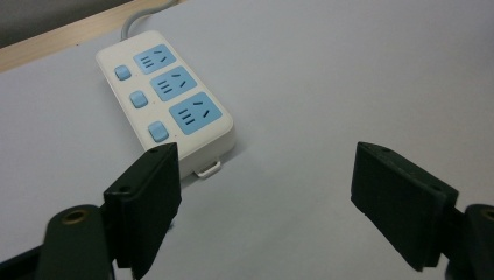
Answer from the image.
Is the power strip @ 175,113 small enough across to fit a 0.04 meters opening?
no
Where along the depth axis is the power strip @ 175,113, counting from the camera?
0.208 meters or so.
